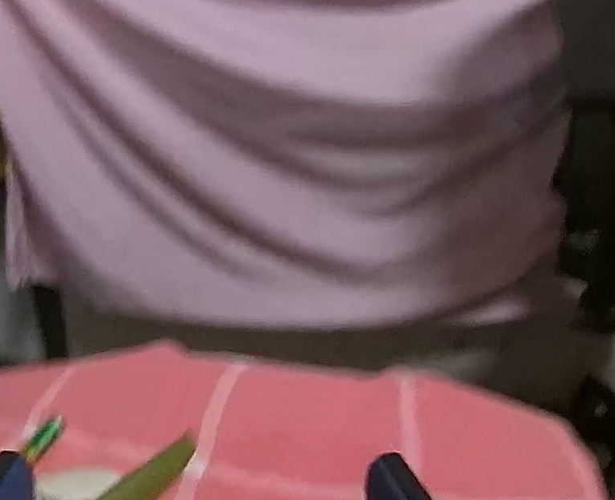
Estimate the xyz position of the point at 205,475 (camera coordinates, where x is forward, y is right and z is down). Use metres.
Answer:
(0.213, -0.046, 0.106)

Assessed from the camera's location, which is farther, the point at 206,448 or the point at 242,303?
the point at 242,303

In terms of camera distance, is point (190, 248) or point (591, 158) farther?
point (190, 248)

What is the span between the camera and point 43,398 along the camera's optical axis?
260mm

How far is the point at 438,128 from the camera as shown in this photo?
0.875 meters

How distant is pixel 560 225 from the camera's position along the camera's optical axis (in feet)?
2.890

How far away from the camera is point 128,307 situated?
3.237ft

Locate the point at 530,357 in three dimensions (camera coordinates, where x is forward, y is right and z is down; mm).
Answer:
(1051, 530, 225)

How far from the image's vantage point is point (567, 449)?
24.0 centimetres

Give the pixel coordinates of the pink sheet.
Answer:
(279, 107)

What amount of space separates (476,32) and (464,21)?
3.0 cm

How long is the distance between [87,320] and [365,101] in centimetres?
84.1

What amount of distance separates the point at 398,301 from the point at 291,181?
1.020ft

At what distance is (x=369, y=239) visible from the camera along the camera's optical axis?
0.948 m

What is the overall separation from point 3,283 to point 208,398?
1.176 metres

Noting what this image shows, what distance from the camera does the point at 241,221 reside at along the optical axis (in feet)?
3.110

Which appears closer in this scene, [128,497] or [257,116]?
[128,497]

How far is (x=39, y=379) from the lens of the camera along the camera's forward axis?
0.282m
